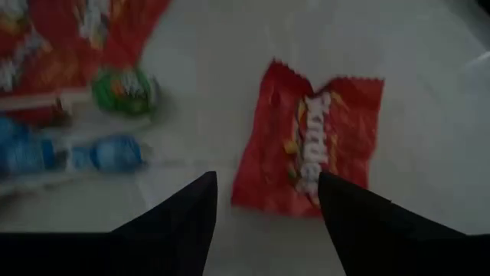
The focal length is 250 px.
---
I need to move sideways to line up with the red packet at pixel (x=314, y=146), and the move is 2.5 cm right.
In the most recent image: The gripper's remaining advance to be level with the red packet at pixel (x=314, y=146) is 2.6 cm.
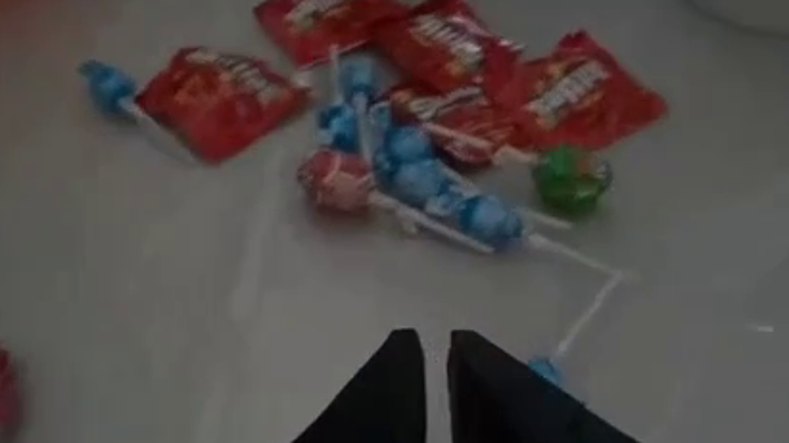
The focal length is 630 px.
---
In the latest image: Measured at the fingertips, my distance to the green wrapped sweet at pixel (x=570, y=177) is 17.8 cm.
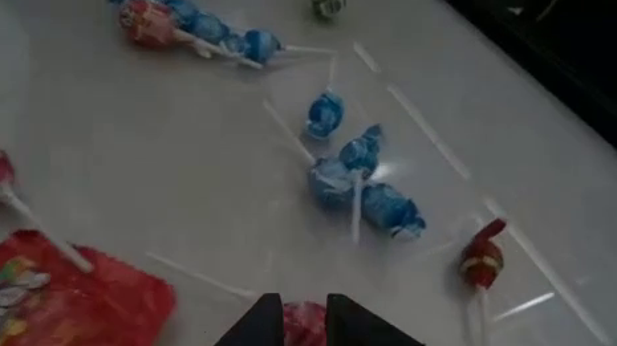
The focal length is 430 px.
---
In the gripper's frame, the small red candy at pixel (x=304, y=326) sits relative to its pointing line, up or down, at 3.0 cm down.
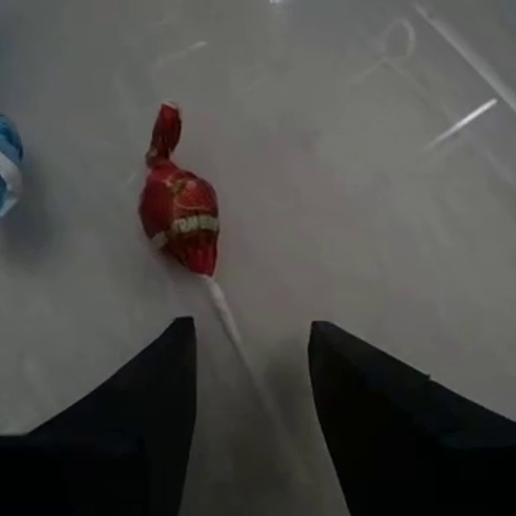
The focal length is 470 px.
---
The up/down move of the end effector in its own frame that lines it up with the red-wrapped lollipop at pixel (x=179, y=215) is 2.8 cm up.
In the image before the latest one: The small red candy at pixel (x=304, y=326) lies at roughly 15.7 cm from the camera.
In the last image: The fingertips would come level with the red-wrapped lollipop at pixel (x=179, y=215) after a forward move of 0.7 cm.
